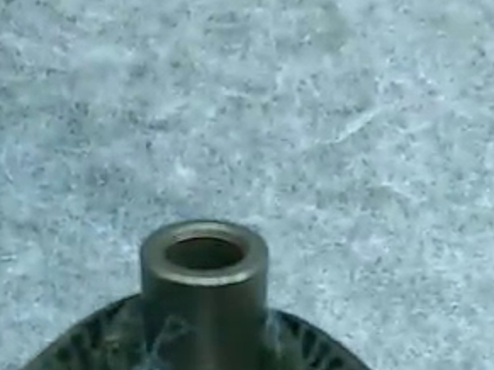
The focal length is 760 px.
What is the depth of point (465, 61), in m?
0.178
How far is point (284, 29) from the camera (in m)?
0.179
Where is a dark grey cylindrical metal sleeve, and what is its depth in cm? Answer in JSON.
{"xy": [187, 250], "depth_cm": 11.5}
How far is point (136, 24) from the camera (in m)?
0.180
